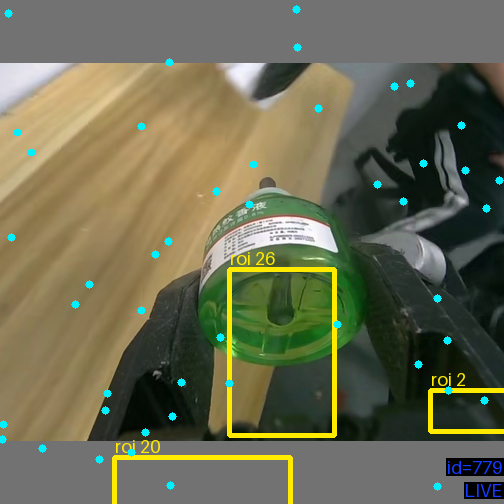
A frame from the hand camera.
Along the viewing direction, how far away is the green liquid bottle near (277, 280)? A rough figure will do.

About 79 millimeters.

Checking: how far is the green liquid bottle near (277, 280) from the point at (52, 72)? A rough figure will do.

About 367 millimeters.

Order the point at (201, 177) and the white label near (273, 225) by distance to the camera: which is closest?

The white label near (273, 225).

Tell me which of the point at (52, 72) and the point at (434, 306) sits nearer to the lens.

The point at (434, 306).

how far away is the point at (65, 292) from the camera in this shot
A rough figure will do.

About 243 millimeters.

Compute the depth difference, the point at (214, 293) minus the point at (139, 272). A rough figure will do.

About -196 millimeters.

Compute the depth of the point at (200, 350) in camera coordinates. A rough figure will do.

About 81 millimeters.

